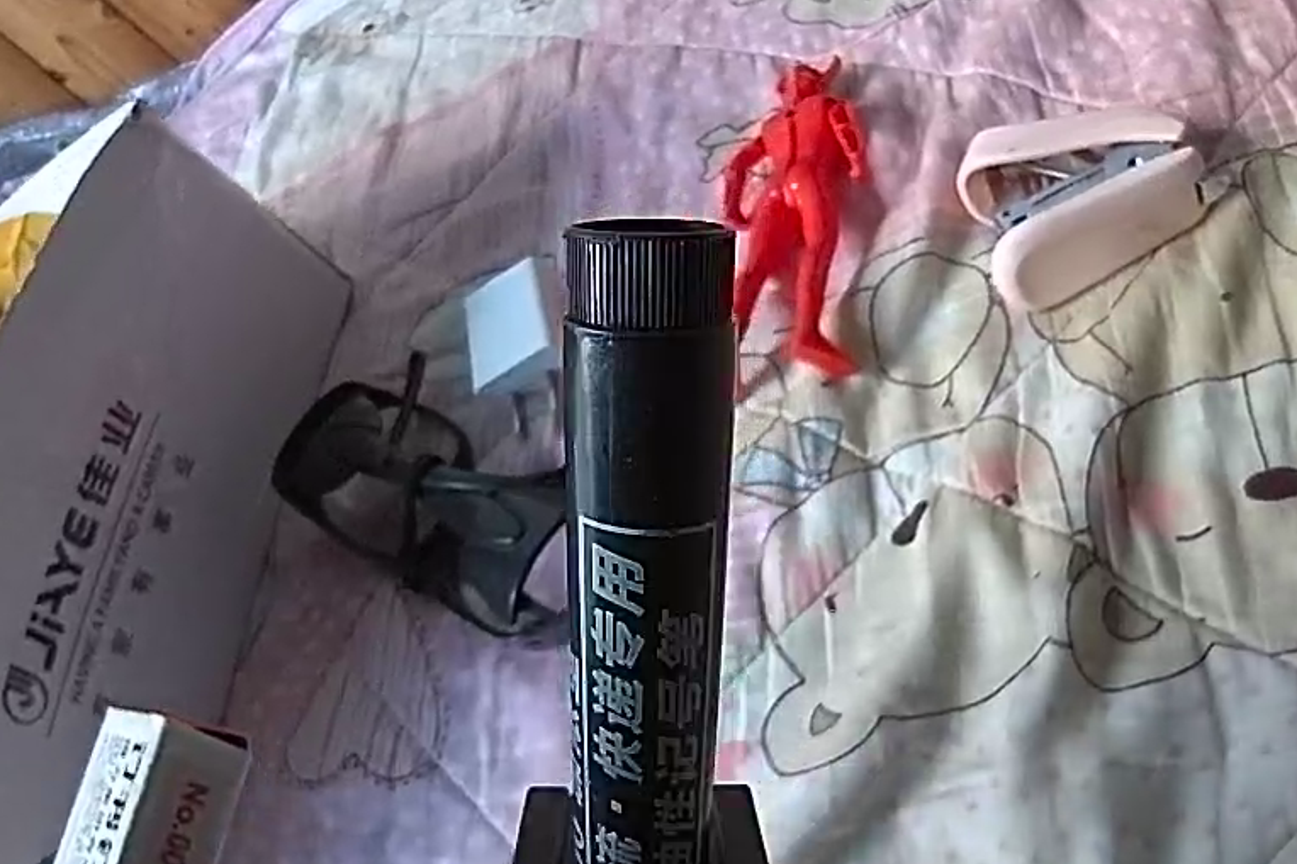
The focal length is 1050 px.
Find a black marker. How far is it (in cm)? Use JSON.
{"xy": [642, 284], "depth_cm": 7.7}
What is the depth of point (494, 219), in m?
0.37
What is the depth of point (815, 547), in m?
0.24
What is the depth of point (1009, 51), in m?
0.27
